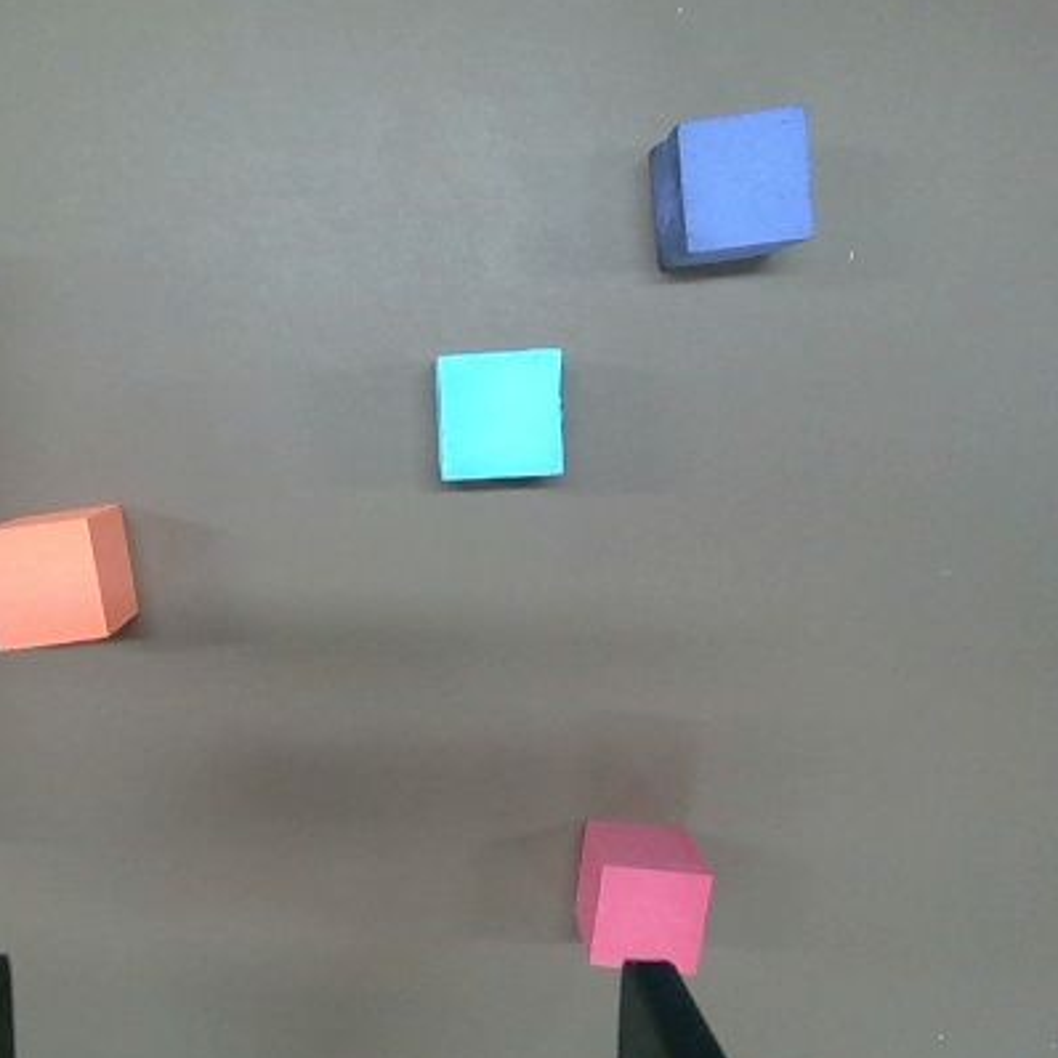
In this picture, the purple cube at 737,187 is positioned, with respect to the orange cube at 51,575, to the right.
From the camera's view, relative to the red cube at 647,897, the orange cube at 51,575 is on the left.
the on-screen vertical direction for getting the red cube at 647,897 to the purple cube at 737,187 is up
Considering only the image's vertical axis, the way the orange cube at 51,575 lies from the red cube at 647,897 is up.
